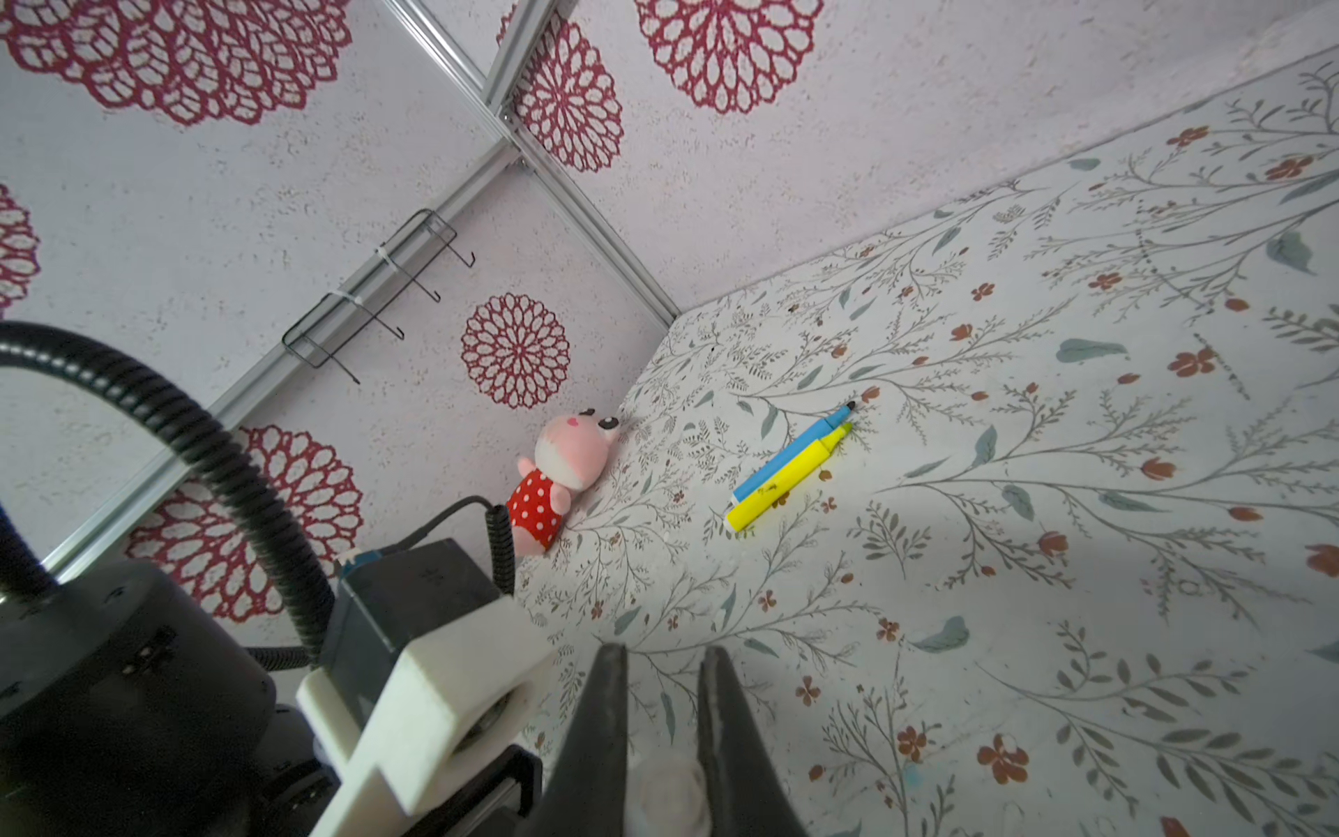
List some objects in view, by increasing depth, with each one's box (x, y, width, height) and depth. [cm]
- yellow marker: [726, 423, 126, 108], 35.6 cm
- black metal hook rack: [281, 209, 195, 176], 56.3 cm
- pink plush toy: [508, 409, 111, 147], 58.6 cm

